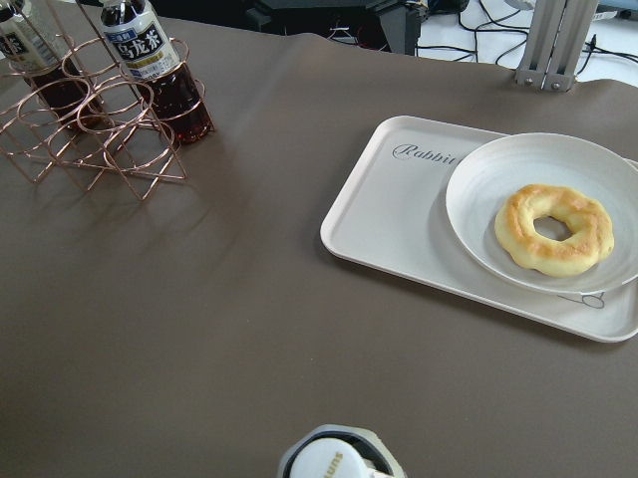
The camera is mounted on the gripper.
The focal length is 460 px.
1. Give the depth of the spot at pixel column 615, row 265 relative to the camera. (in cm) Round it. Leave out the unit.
42
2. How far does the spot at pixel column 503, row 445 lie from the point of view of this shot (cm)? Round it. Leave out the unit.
36
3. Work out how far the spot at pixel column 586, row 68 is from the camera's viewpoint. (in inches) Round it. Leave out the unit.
30
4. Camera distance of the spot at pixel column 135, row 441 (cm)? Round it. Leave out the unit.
40
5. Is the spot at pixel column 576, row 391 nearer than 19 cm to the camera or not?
No
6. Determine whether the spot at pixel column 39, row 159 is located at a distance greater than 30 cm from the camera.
Yes
